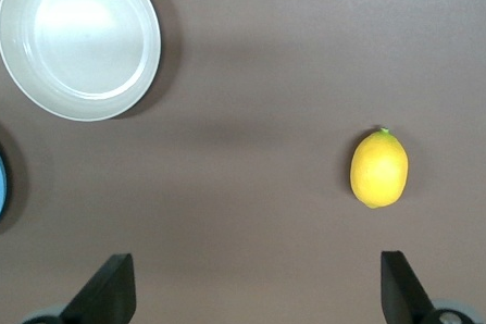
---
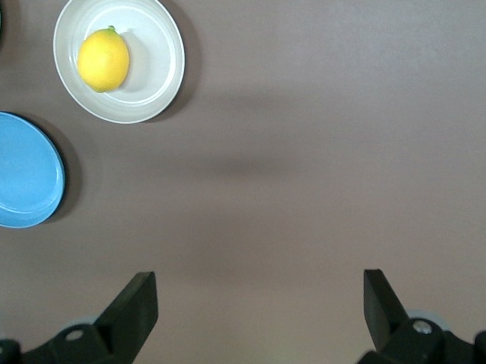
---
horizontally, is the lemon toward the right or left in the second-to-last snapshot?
Right.
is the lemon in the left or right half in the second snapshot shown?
Left.
